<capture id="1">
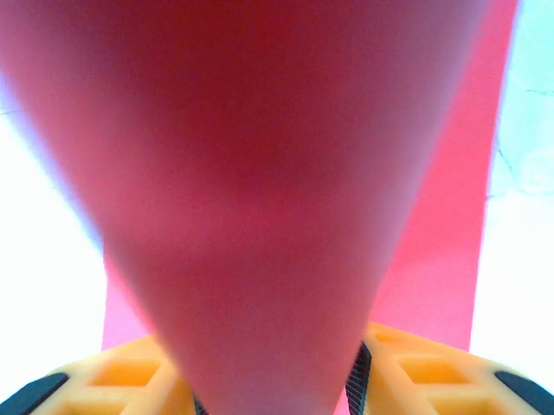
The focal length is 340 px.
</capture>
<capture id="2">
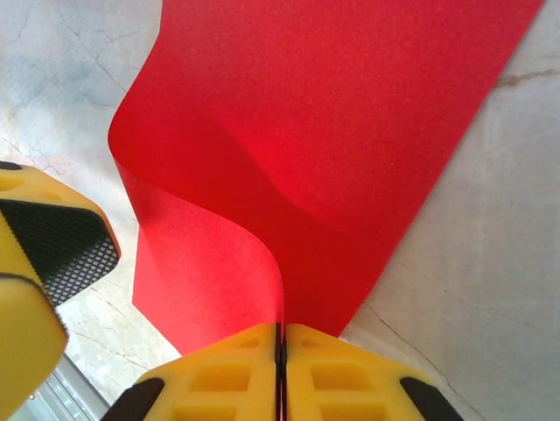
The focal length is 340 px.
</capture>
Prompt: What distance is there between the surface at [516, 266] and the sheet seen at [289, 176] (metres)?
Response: About 0.055 meters.

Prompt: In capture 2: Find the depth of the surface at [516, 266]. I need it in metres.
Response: About 0.067 meters.

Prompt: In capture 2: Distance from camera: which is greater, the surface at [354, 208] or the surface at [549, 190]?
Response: The surface at [354, 208].

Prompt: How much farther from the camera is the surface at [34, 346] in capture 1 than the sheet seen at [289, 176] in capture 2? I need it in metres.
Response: 0.057 meters.

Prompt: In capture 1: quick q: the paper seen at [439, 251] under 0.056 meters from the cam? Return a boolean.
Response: False

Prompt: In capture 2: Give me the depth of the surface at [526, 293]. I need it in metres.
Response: About 0.067 meters.

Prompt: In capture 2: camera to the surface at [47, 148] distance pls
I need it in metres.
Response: About 0.182 meters.

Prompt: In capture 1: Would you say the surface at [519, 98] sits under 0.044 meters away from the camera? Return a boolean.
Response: False

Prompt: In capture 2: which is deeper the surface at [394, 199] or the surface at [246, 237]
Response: The surface at [246, 237].

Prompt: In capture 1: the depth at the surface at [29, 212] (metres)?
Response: About 0.117 meters.

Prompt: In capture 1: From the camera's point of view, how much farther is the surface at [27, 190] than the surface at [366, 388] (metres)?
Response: About 0.043 meters.

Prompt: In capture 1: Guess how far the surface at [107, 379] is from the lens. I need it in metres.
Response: About 0.065 meters.

